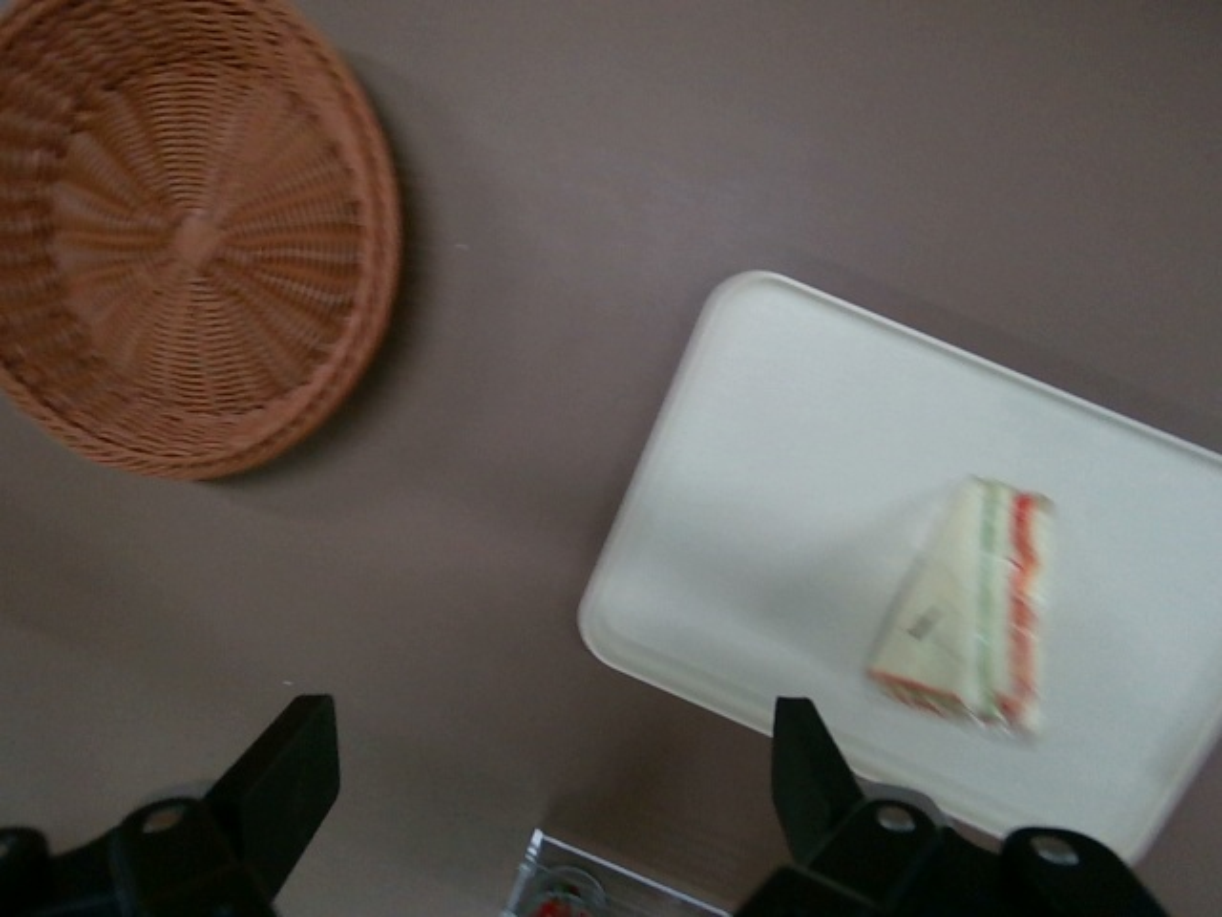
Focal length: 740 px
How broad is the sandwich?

The sandwich has a width of 3.3 in.

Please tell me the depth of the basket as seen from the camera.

The camera is separated from the basket by 18.4 in.

